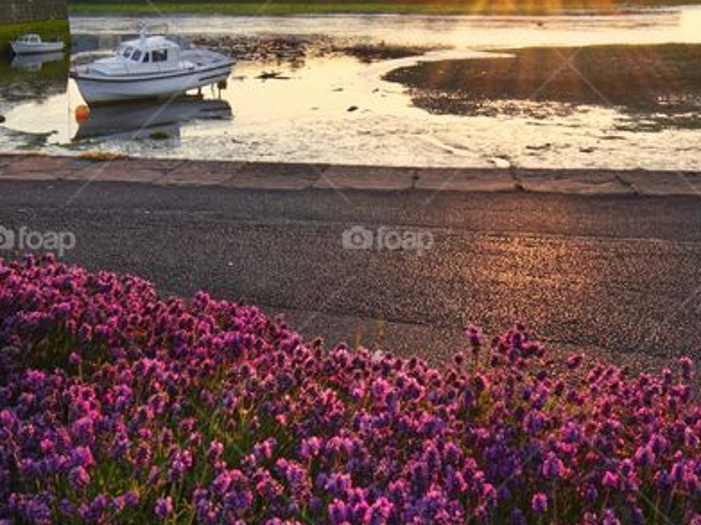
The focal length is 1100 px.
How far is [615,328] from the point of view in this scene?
768 cm

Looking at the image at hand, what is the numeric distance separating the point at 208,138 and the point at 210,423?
21305 mm

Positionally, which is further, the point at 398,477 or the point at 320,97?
the point at 320,97

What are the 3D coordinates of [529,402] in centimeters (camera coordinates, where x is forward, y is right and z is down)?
(469, 76, 59)

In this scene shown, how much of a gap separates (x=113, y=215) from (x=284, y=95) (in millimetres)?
23424

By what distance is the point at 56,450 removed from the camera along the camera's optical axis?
395 centimetres

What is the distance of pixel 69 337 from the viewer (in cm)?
553

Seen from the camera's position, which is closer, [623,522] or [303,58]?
[623,522]

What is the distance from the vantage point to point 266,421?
4.48m

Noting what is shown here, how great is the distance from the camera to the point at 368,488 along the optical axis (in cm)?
379

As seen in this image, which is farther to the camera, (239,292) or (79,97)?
(79,97)

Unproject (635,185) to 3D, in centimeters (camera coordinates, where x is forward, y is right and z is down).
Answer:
(1302, 337, -91)

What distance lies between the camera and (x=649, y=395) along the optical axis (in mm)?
4754

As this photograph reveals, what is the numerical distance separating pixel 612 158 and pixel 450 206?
9527mm

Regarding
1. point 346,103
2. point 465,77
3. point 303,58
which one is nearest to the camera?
point 346,103

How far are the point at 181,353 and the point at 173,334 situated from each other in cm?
21

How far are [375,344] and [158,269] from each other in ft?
8.83

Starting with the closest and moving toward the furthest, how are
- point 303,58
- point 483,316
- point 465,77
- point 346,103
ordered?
point 483,316
point 346,103
point 465,77
point 303,58

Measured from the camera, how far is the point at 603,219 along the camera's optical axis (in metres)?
11.3

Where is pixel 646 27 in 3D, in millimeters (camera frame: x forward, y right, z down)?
(70005, 18885, -15000)

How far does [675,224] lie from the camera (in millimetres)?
11073

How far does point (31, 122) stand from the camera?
2921cm

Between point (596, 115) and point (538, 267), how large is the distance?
18.9 metres
